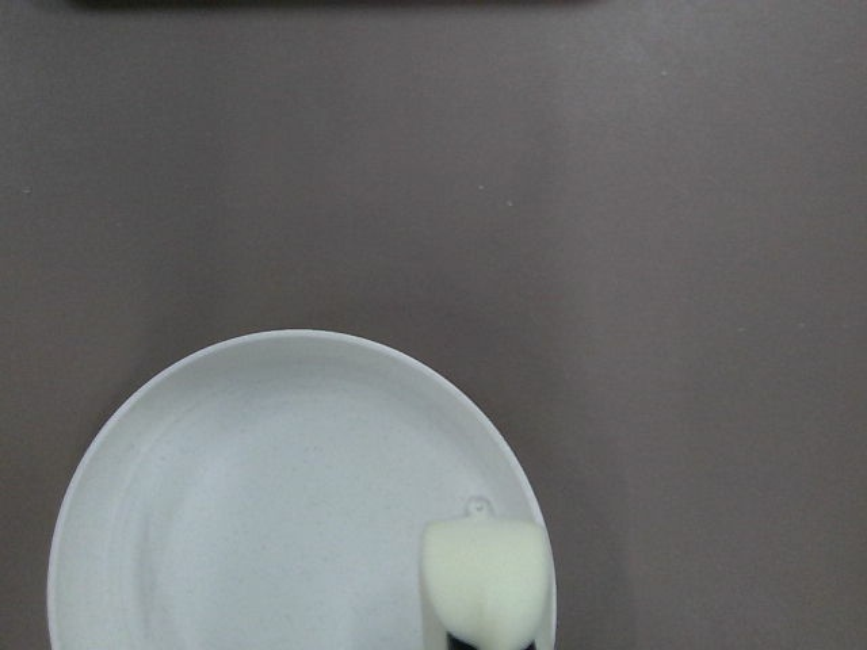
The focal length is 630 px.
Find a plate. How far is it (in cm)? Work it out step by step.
Position in the image: (248, 507)
Edges: (68, 490), (531, 490)
Apparent size = 531 - 68 = 463 px
True size ≈ 18.4 cm
Depth = focal length · true size / apparent size = 630 · 18.4 / 463 = 25.0 cm
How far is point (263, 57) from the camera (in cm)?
28.8
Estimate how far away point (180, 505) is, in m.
0.266
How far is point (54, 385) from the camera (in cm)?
28.1
